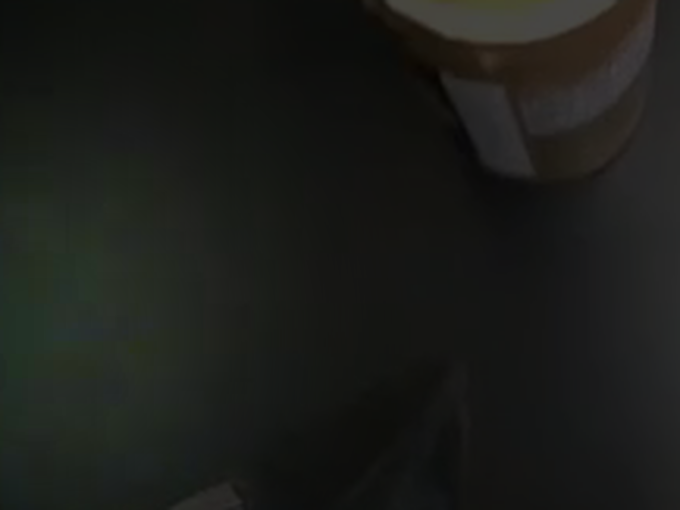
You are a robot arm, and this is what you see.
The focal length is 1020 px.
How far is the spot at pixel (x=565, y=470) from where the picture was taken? approximately 26.2 centimeters
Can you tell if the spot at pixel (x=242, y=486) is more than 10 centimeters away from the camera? no
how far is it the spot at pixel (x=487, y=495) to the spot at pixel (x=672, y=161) approximately 10.3 centimeters
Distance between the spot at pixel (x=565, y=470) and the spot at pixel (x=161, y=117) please approximately 15.1 centimeters
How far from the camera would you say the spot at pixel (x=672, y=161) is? approximately 26.9 centimeters
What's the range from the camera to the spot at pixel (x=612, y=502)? approximately 25.7 centimeters
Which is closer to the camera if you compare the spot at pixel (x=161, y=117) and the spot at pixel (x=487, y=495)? the spot at pixel (x=487, y=495)
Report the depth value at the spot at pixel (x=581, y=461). approximately 26.2 centimeters
